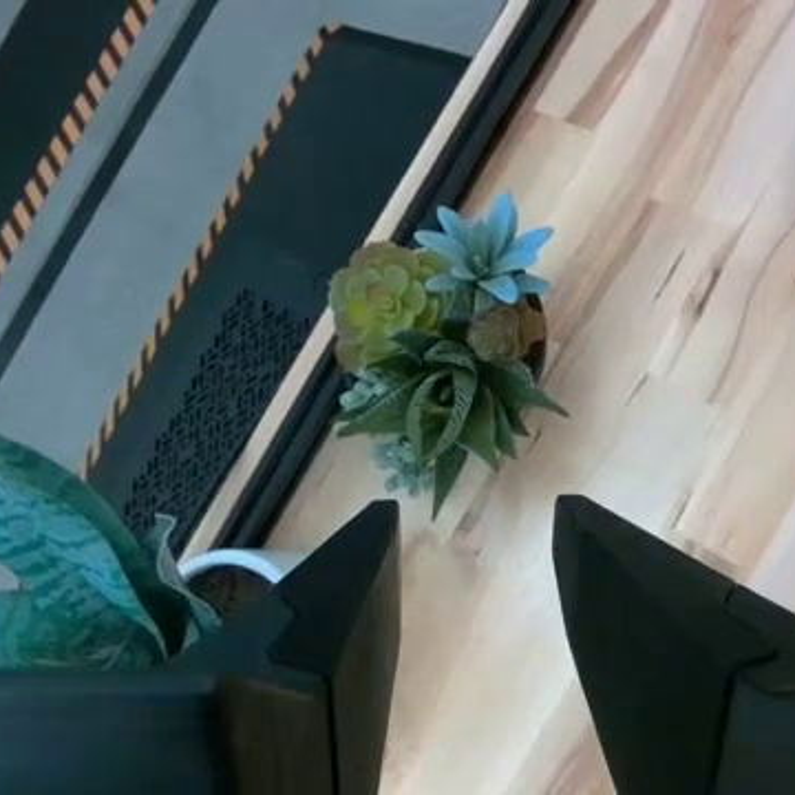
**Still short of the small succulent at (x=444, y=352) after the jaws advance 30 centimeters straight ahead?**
No

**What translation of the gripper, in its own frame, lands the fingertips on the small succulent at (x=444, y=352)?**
0.4 centimeters right, then 2.3 centimeters down, then 18.3 centimeters forward

